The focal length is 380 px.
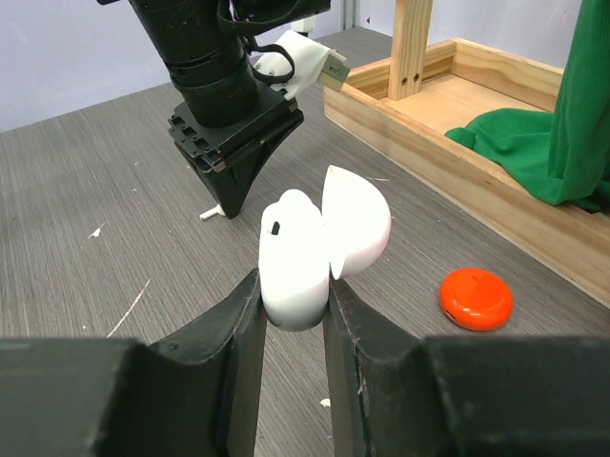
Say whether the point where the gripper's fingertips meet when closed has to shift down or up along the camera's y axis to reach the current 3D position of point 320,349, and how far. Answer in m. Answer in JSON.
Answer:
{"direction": "down", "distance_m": 0.064}

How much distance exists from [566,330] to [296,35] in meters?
0.306

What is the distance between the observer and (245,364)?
0.296 feet

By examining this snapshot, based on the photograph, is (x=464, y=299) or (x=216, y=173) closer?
(x=464, y=299)

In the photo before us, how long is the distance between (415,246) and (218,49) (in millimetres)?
219

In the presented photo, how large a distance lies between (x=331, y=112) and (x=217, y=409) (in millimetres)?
465

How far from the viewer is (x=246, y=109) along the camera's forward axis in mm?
285

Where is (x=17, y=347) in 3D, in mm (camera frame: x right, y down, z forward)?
(-26, 11, 34)

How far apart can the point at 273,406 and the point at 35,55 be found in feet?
2.051

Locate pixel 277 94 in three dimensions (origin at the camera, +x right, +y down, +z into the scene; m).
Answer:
(-0.017, -0.109, 0.296)

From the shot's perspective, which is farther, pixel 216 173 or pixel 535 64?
pixel 535 64

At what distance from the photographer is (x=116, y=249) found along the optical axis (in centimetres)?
34.9

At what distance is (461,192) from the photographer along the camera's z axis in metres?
0.347

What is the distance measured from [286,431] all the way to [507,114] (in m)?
0.411

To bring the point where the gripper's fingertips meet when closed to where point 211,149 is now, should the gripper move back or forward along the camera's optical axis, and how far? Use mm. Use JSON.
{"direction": "forward", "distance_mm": 131}

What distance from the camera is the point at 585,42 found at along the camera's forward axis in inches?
8.07

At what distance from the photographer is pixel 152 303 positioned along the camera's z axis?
30.1 cm

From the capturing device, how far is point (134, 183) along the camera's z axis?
424 millimetres

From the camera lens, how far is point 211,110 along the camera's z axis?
0.903 ft

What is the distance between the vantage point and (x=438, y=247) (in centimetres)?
32.3

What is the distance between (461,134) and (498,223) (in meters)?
0.103

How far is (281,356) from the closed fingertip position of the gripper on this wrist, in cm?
13.1

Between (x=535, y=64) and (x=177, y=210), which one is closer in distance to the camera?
(x=177, y=210)

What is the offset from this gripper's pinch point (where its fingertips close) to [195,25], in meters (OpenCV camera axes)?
(-0.061, -0.144, 0.077)

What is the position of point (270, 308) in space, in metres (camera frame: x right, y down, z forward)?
(-0.009, 0.022, 0.108)

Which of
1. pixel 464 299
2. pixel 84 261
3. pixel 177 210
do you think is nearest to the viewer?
pixel 464 299

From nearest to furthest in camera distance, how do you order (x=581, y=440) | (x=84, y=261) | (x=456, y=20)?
(x=581, y=440) < (x=84, y=261) < (x=456, y=20)
